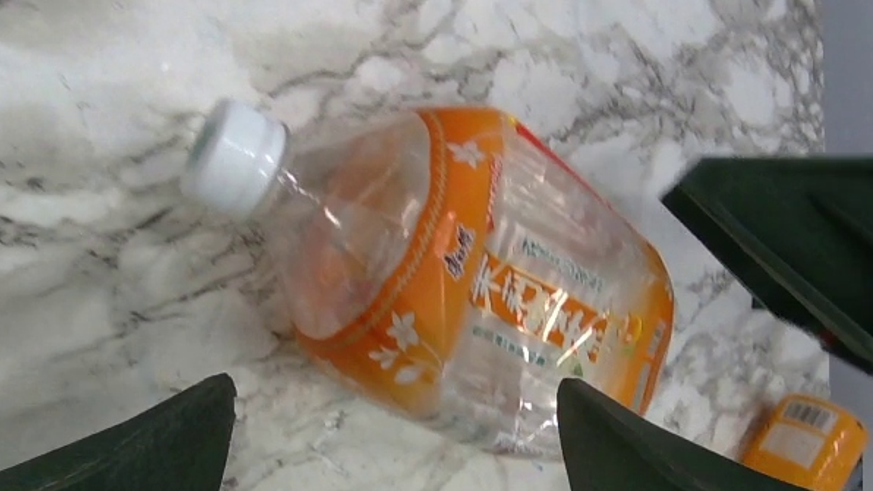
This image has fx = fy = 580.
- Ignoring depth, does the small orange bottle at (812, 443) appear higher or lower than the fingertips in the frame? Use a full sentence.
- The small orange bottle at (812, 443) is lower in the frame.
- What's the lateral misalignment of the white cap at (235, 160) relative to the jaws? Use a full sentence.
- To line the gripper up with the white cap at (235, 160), it needs to move 4.0 cm left.
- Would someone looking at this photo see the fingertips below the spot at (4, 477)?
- No.
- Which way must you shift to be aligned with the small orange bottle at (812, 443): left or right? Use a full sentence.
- Measured against the claw, the small orange bottle at (812, 443) lies right.
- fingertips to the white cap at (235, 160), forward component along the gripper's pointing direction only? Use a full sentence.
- Along where the gripper points, the separation between its tips and the white cap at (235, 160) is 4.2 cm.
